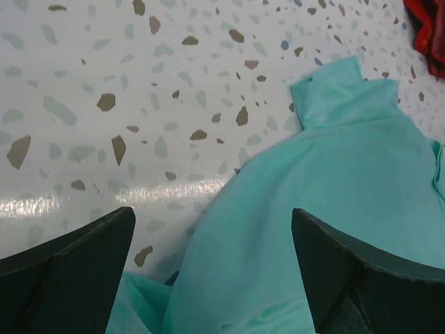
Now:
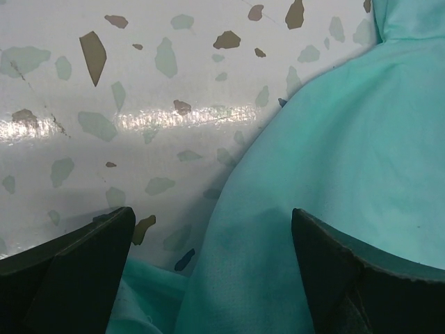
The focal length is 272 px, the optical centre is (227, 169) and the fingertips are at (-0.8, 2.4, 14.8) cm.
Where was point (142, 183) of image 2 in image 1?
[144, 224]
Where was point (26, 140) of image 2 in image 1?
[77, 198]
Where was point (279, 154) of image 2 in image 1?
[234, 203]
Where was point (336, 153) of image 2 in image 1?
[274, 202]
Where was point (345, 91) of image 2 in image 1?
[280, 162]
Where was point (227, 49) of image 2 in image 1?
[199, 140]
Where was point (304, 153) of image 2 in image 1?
[252, 203]
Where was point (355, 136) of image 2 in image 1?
[288, 190]
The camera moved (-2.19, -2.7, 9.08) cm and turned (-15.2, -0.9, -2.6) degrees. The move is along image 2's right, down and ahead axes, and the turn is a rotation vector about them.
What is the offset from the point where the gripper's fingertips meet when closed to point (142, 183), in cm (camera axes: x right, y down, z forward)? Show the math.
Match in image 1: (144, 224)
Lens distortion: small
Corrected for the turn = (144, 224) rotated by (15.2, 0.9, 2.6) degrees = (149, 147)
Shift in y = 147 − 183 = -36 px
Pixels from centre = 147 − 169 = -22 px
Depth = (focal length × move down − pixels from centre × move ahead) ÷ shift = (272 × (-2.7) − (-22) × 9.08) ÷ (-36) = (-734.4 − (-199.76)) ÷ (-36) = -534.64 ÷ (-36) = 14.9 cm
Right of the camera = (x − centre x) × depth ÷ focal length = (142 − 227) × 14.9 ÷ 272 = -4.7 cm
Down from the camera = (y − centre y) × depth ÷ focal length = (183 − 169) × 14.9 ÷ 272 = 0.8 cm
From the fingertips = (right, down, depth) − fingertips = (-4.7, 0.8, 14.9) − (-0.8, 2.4, 14.8) = (-3.9, -1.6, 0.1) cm
Between the fingers? maybe
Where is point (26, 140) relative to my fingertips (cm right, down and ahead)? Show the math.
Match in image 1: (77, 198)
Lens distortion: small
Corrected for the turn = (77, 198) rotated by (15.2, 0.9, 2.6) degrees = (82, 119)
Shift in x = 82 − 26 = 56 px
Pixels from centre = 82 − 227 = -145 px
Depth = (focal length × move right − pixels from centre × move ahead) ÷ shift = (272 × (-2.19) − (-145) × 9.08) ÷ 56 = (-595.68 − (-1316.6)) ÷ 56 = 720.92 ÷ 56 = 12.9 cm
Right of the camera = (x − centre x) × depth ÷ focal length = (26 − 227) × 12.9 ÷ 272 = -9.5 cm
Down from the camera = (y − centre y) × depth ÷ focal length = (140 − 169) × 12.9 ÷ 272 = -1.4 cm
From the fingertips = (right, down, depth) − fingertips = (-9.5, -1.4, 12.9) − (-0.8, 2.4, 14.8) = (-8.7, -3.8, -1.9) cm
Between the fingers? no
